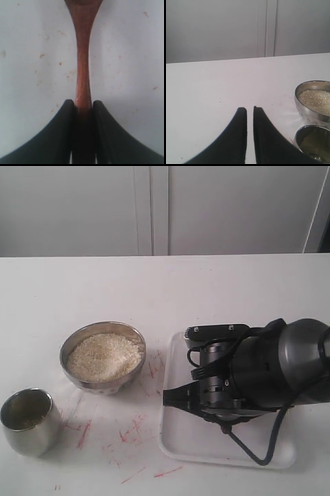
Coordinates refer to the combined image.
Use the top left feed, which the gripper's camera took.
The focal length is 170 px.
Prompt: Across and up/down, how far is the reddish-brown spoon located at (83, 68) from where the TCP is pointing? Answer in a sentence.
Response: Adjust 0 mm to the right and 38 mm up.

